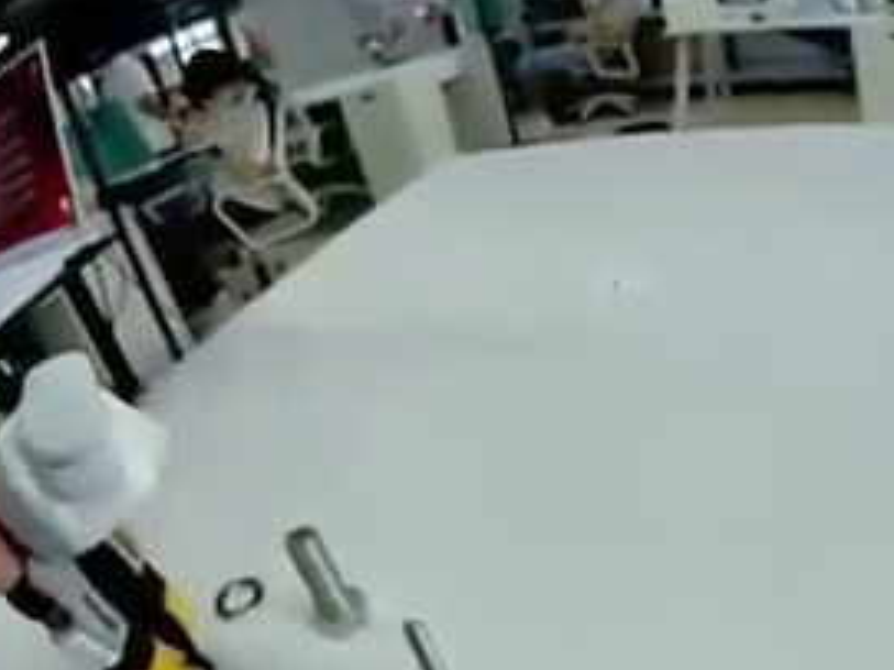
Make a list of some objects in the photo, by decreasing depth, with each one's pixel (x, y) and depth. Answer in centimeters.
1. white desk: [400, 123], 343.8 cm
2. white office chair: [278, 193], 258.3 cm
3. black rubber ring: [235, 599], 43.5 cm
4. silver metal bolt: [338, 605], 37.6 cm

